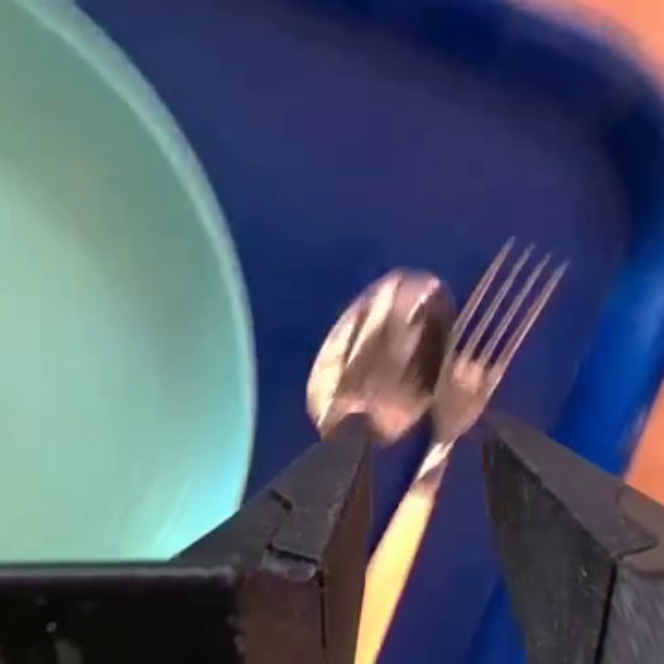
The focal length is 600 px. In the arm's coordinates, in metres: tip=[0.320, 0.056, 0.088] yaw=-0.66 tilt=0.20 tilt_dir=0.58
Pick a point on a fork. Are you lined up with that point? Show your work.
Fork: pixel (486, 332)
Where the gripper would land: (387, 339)
Offset right in the picture ~ 0.036 m
Offset up in the picture ~ 0.003 m
Picture right, in the arm's axes = (cos(yaw), sin(yaw)) = (cos(-0.66), sin(-0.66)) = (0.790, -0.613)
Picture up, in the arm's axes = (-sin(yaw), cos(yaw)) = (0.613, 0.790)
Move = offset right * picture right + offset up * picture up = 0.036 * (0.790, -0.613) + 0.003 * (0.613, 0.790) = (0.030, -0.020) m
New position = tip + move = (0.320, 0.056) + (0.030, -0.020) = (0.350, 0.036) m
Length of the move = sqrt(0.030**2 + (-0.020)**2) = 0.036 m
Lined up (within 0.02 m)? 0.036 >= 0.02, so no
